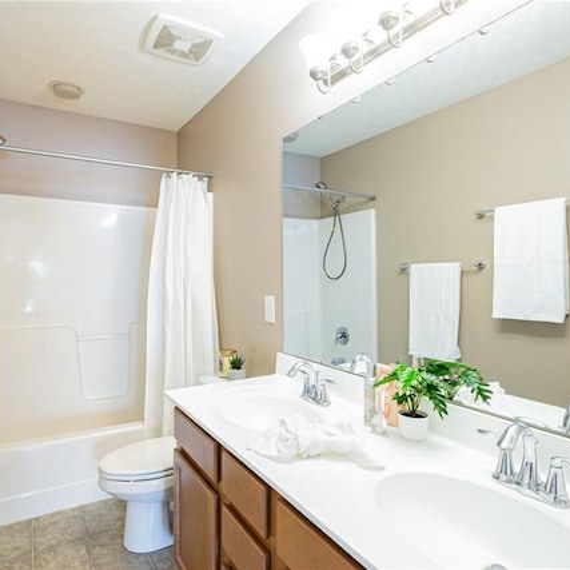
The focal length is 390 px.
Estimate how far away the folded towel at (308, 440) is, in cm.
99.9
